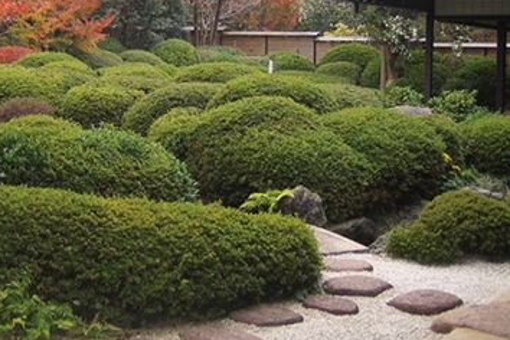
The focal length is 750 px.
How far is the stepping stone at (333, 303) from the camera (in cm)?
437.1
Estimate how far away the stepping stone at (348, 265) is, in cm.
525.0
